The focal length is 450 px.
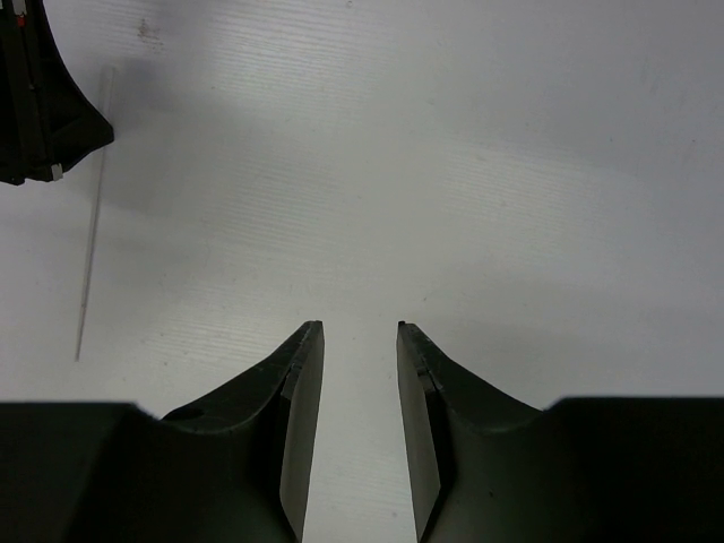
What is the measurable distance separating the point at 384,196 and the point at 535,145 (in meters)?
0.111

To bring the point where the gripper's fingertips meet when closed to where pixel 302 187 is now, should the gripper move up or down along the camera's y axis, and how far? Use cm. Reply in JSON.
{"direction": "up", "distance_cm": 8.0}

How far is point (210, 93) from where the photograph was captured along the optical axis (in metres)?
0.311

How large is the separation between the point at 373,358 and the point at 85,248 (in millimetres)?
239

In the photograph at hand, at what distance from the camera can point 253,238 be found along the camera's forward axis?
0.334 m

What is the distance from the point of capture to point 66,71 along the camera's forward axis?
25.4 centimetres

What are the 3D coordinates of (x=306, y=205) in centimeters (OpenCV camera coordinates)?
(-3.8, -4.7, 32.6)

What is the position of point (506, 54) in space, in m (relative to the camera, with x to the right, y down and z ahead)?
(0.100, -0.144, 0.297)

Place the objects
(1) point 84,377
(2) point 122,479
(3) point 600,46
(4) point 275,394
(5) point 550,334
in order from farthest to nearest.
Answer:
1. (1) point 84,377
2. (5) point 550,334
3. (3) point 600,46
4. (4) point 275,394
5. (2) point 122,479

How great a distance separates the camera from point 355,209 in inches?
12.81

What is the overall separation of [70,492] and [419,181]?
30.6 cm

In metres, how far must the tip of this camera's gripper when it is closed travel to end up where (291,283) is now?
0.198

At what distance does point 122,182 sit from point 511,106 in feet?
0.936

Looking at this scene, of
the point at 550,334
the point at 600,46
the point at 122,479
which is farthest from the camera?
the point at 550,334

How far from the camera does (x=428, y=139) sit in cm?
31.2

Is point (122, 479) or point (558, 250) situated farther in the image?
point (558, 250)

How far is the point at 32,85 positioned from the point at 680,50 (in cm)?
38.4

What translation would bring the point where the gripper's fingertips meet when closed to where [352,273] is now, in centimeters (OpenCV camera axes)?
(-0.4, -1.8, 18.7)

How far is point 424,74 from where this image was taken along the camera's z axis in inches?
11.91

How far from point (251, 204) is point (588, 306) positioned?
263 mm

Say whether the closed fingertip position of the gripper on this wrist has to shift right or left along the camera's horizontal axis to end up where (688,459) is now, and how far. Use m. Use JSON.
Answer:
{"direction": "right", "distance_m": 0.023}

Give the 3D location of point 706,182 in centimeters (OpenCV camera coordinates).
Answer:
(24.5, -6.1, 31.0)

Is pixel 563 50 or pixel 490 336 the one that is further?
pixel 490 336

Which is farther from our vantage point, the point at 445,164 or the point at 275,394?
the point at 445,164

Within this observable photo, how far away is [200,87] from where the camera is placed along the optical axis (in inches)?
12.24

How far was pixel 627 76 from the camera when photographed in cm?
29.7

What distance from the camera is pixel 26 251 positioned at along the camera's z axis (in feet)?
1.128
